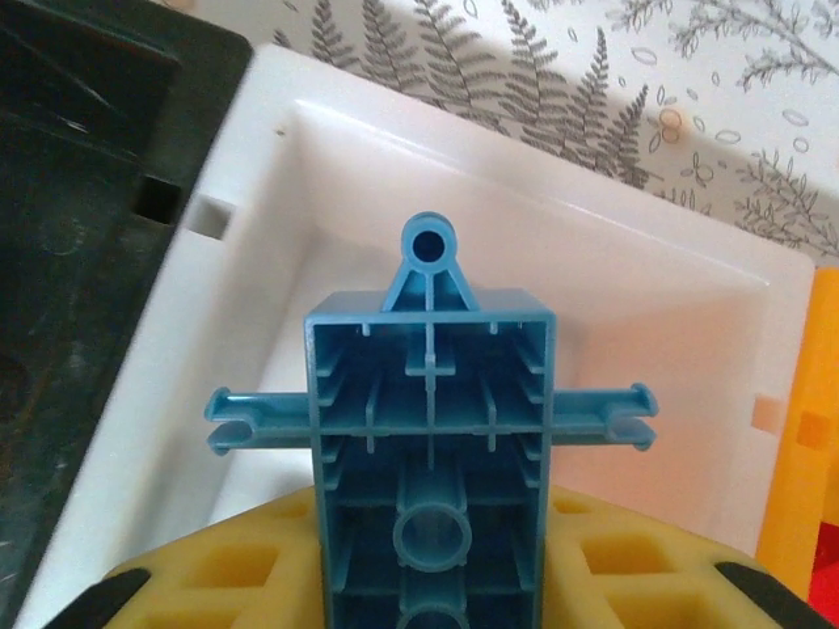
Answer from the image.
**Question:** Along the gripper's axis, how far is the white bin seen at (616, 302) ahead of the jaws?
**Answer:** 0.057 m

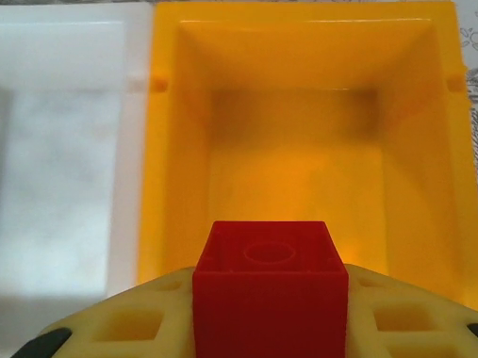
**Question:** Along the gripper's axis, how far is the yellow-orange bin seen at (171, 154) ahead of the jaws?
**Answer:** 0.053 m

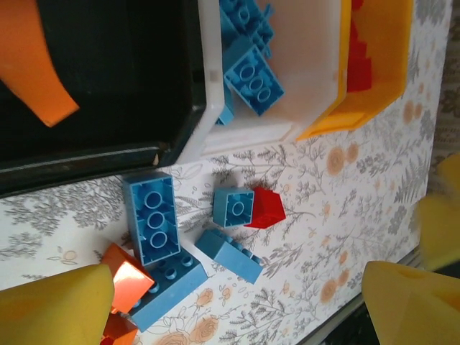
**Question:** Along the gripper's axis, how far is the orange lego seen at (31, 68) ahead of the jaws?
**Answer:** 0.077 m

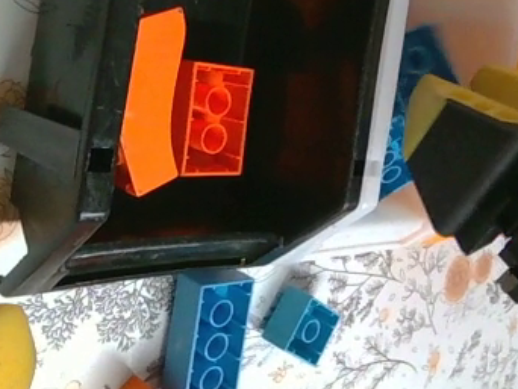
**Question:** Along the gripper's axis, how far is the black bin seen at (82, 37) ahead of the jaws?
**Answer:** 0.116 m

